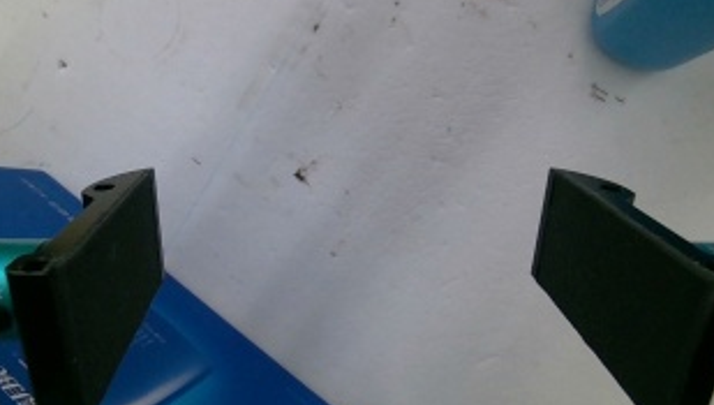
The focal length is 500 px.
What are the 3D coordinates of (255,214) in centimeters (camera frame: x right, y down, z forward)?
(-5.4, 0.6, 25.9)

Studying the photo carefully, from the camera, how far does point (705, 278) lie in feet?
0.237

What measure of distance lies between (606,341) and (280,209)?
0.184m

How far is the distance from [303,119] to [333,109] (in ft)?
0.053

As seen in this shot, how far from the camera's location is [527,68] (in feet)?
0.798

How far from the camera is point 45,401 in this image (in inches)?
2.72

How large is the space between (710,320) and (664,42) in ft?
0.549

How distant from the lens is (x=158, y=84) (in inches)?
10.37

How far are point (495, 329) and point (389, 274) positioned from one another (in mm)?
56

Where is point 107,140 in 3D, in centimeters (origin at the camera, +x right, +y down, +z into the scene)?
(-14.0, -3.5, 26.7)

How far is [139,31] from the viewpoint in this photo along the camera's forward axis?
0.264 metres

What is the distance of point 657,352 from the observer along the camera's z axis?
0.082 meters

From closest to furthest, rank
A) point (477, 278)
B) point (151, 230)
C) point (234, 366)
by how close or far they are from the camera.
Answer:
point (151, 230), point (234, 366), point (477, 278)

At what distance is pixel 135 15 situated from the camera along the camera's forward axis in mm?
264

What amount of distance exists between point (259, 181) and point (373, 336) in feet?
0.318

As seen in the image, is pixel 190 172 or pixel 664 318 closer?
pixel 664 318

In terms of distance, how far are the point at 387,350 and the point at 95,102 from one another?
0.207 m

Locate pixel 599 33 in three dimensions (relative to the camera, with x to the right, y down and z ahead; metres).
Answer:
(0.106, -0.075, 0.231)

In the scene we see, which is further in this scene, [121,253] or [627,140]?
[627,140]

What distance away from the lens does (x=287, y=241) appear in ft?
0.844

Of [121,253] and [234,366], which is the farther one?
[234,366]

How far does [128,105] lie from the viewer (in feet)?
0.871

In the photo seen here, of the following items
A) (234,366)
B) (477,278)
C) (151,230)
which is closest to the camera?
(151,230)
